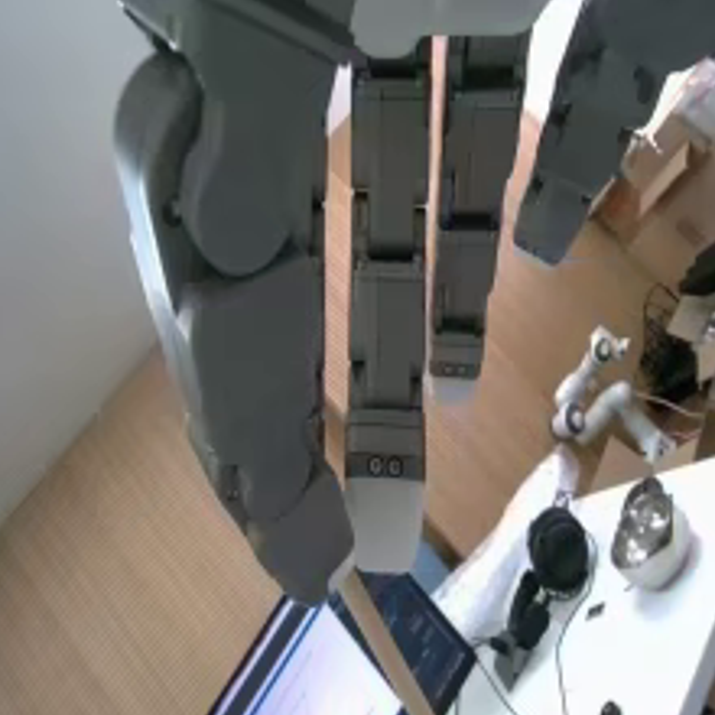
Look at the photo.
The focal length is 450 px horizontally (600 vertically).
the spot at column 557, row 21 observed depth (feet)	8.9
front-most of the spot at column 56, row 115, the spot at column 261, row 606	spot at column 56, row 115
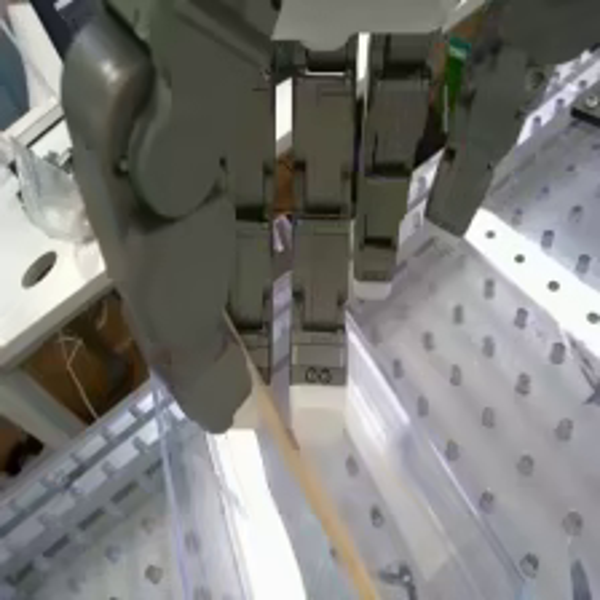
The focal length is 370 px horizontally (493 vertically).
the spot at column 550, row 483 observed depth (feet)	0.6
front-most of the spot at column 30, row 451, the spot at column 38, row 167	spot at column 38, row 167
